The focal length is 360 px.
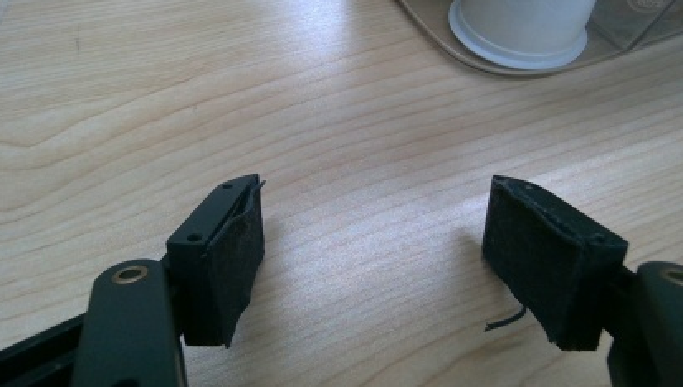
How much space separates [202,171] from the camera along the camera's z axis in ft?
0.388

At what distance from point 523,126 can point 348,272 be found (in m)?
0.081

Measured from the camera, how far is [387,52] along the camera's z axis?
14.5 cm

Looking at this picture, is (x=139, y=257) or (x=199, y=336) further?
(x=139, y=257)

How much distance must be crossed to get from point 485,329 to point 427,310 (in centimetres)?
1.6

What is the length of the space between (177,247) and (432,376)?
0.068 metres

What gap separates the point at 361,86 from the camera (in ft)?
0.445

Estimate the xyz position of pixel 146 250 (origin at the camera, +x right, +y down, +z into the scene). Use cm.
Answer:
(-5.8, 1.7, 10.5)

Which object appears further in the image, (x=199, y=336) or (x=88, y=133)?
(x=88, y=133)

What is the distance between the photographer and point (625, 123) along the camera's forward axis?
0.127 metres

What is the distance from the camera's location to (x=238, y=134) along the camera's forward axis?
12.5 cm

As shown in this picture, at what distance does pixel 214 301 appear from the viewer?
2.53 inches

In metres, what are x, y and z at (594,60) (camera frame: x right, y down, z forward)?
(0.098, -0.052, 0.139)

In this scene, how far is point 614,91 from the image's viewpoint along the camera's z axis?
5.26 inches

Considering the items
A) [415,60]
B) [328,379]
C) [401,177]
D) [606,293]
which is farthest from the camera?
[415,60]

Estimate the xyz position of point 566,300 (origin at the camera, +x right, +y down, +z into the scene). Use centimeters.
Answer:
(4.0, 1.9, 6.4)

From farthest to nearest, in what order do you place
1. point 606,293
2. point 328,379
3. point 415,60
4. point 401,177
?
1. point 415,60
2. point 401,177
3. point 328,379
4. point 606,293

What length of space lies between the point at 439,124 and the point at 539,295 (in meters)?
0.072

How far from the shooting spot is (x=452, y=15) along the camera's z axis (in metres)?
0.147

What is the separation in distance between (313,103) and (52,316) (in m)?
0.102

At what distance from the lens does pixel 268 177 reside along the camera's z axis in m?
0.117

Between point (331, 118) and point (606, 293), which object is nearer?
point (606, 293)

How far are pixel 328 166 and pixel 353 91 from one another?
0.112 ft
